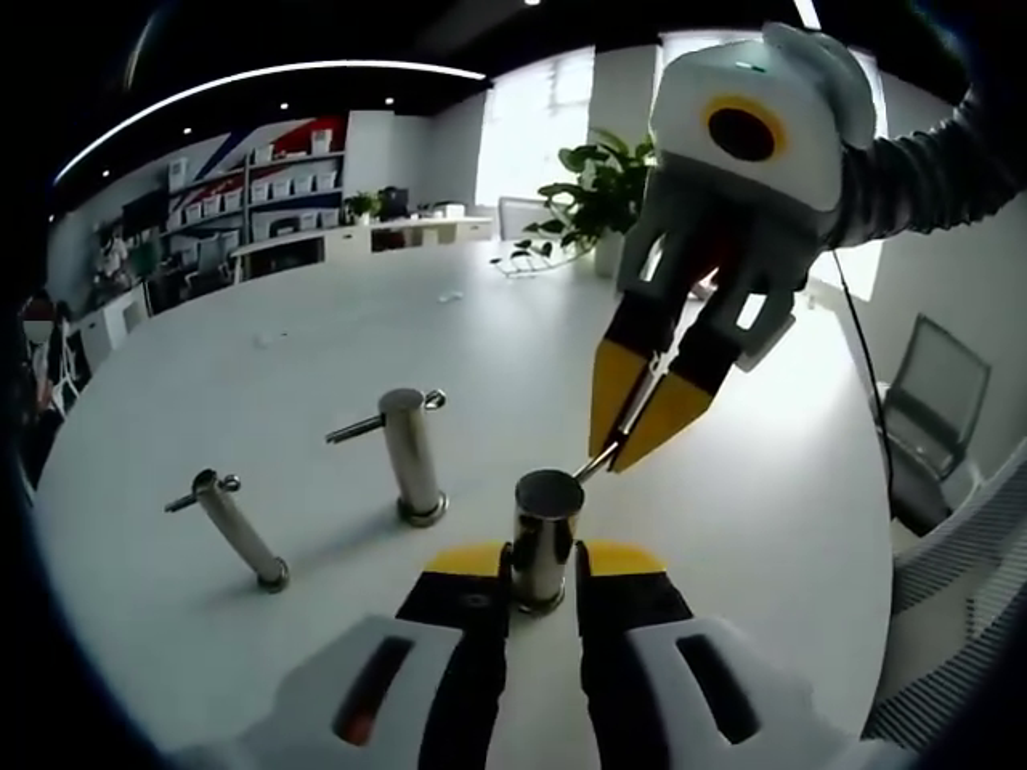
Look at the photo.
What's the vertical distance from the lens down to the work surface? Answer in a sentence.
It's 0.138 meters up.

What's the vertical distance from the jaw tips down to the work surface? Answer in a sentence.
The drop is 0.030 meters.

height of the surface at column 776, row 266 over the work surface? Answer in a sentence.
It's 0.136 meters up.

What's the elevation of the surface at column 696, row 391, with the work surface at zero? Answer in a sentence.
It's 0.084 meters up.

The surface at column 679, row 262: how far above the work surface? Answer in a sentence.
It's 0.126 meters up.

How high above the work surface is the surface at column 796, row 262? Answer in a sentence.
Its height is 0.141 meters.

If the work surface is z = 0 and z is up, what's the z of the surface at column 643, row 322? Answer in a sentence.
Its height is 0.100 meters.

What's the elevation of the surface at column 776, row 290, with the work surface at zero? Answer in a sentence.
It's 0.127 meters up.

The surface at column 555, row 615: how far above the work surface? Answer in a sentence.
It's 0.000 meters up.

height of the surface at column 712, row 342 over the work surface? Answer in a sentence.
Its height is 0.101 meters.

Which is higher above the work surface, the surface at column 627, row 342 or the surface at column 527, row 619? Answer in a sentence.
It's the surface at column 627, row 342.

